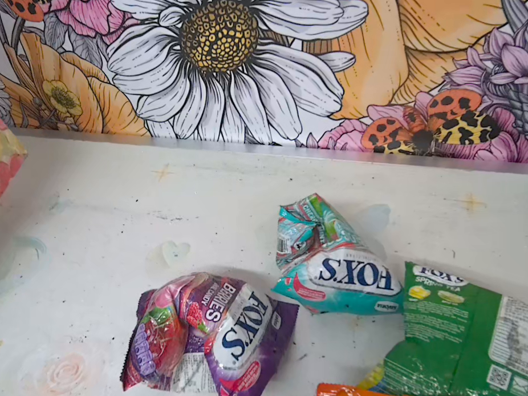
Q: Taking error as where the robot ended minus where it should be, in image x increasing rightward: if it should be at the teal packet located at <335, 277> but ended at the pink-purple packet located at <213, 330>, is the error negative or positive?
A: Negative
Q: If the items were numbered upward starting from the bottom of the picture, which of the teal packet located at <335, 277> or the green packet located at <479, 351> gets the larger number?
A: The teal packet
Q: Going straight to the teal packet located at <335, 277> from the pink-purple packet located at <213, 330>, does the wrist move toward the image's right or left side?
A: Right
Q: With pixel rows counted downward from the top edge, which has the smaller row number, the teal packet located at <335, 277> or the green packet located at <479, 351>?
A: The teal packet
